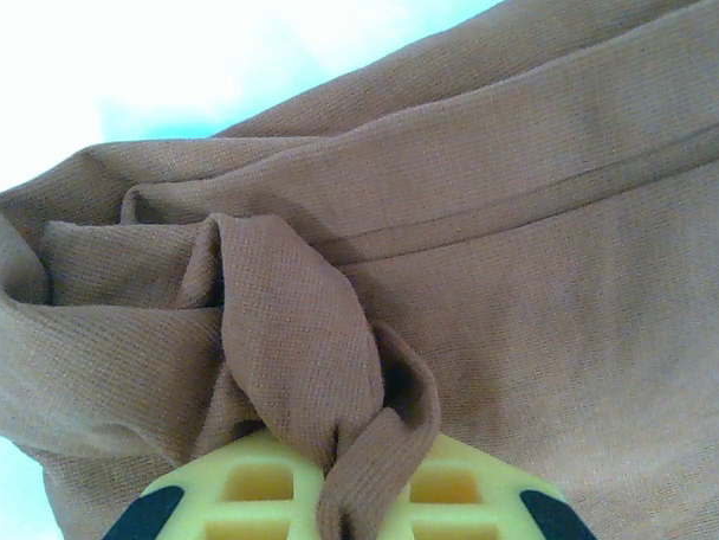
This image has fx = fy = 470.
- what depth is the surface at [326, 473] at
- About 6.9 centimetres.
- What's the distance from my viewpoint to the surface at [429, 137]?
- About 10.2 centimetres.
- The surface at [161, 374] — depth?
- About 7.9 centimetres.
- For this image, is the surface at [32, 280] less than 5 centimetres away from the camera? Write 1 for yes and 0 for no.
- 0
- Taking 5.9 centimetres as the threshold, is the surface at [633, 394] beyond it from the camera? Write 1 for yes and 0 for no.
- 1
